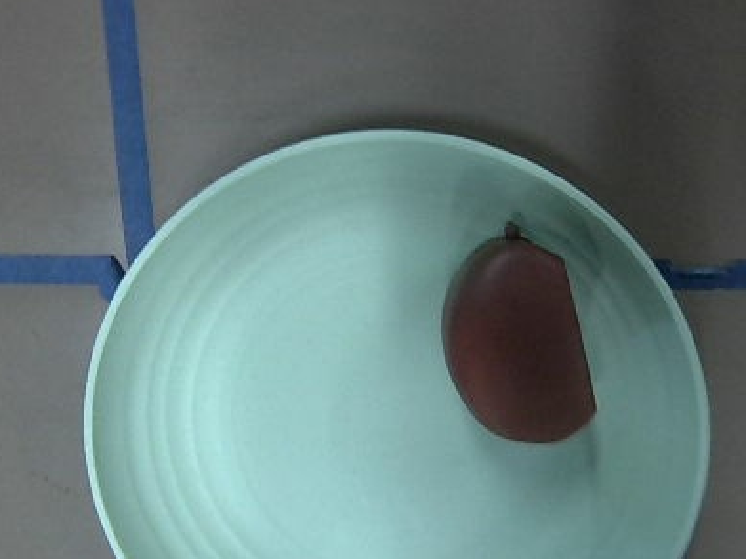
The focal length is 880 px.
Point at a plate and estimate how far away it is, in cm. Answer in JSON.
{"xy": [302, 491], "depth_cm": 30.9}
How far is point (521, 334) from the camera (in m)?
0.256
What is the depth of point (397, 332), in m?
0.296
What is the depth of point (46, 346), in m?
0.300
